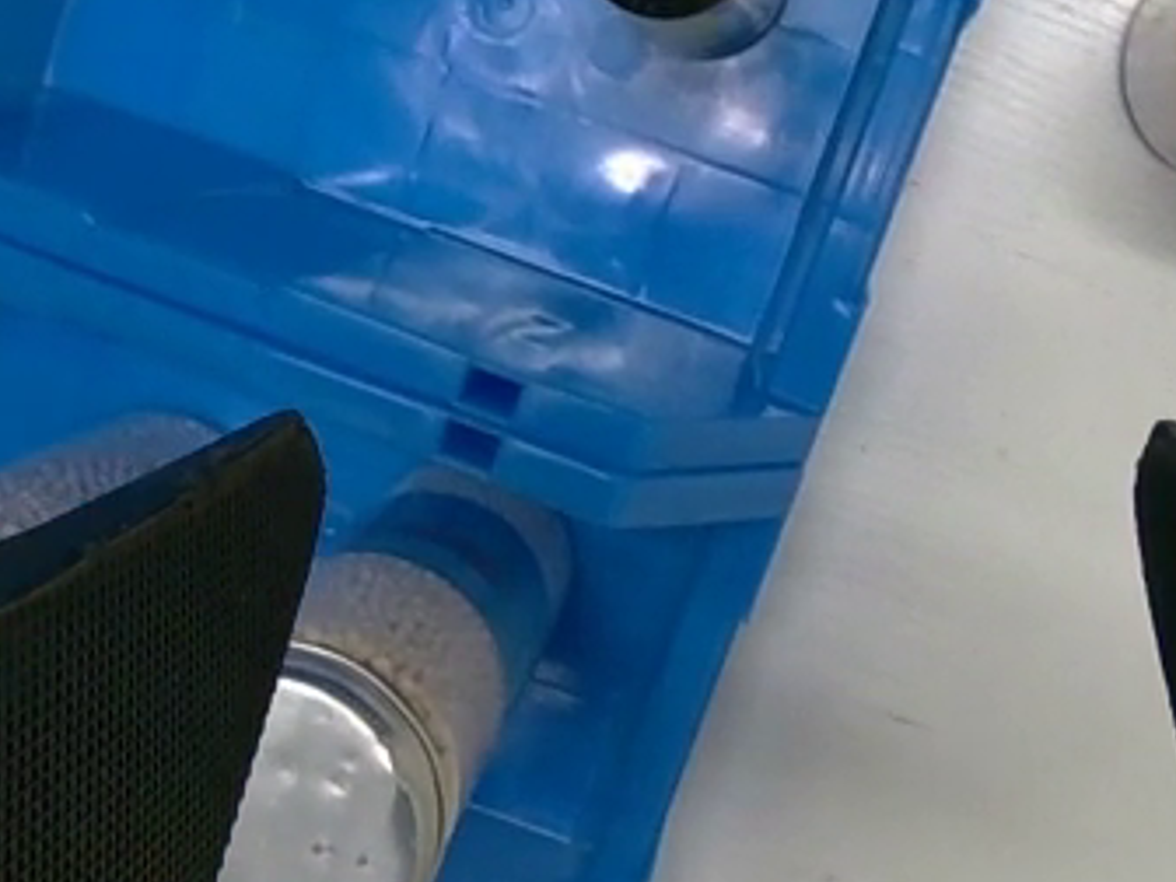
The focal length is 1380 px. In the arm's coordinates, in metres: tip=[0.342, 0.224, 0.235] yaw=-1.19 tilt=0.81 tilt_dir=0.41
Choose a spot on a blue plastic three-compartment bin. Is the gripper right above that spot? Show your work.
Blue plastic three-compartment bin: at (145, 50)
Where the gripper would land: (781, 307)
Gap right in the picture ≈ -0.171 m
Gap up in the picture ≈ 0.064 m
Picture right, in the arm's axes = (cos(yaw), sin(yaw)) = (cos(-1.19), sin(-1.19)) = (0.372, -0.928)
Picture up, in the arm's axes = (-sin(yaw), cos(yaw)) = (0.928, 0.372)
Move = gap right · picture right + gap up · picture up = -0.171 · (0.372, -0.928) + 0.064 · (0.928, 0.372) = (-0.004, 0.182) m
Target = tip + move = (0.342, 0.224) + (-0.004, 0.182) = (0.338, 0.406) m
Length of the move = √((-0.004)² + 0.182²) = 0.182 m
Lined up (within 0.02 m)? 0.182 ≥ 0.02, so no
